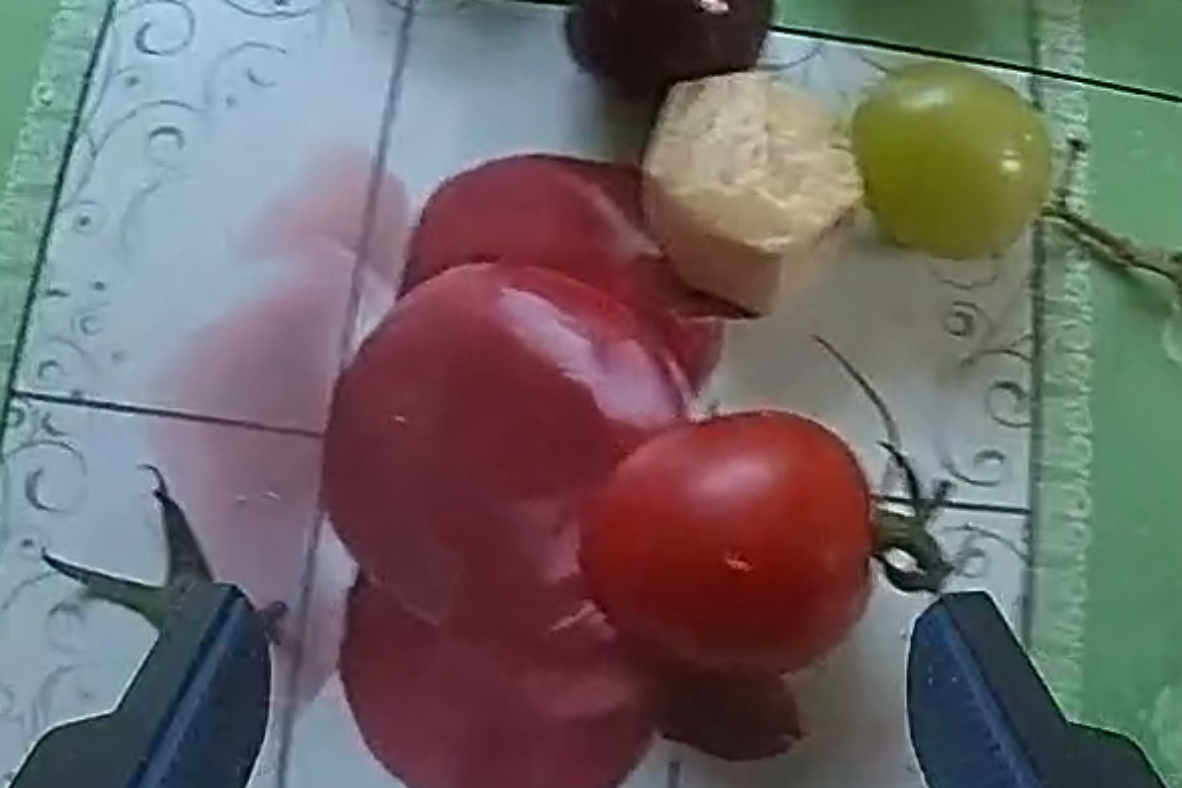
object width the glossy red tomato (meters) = 0.034
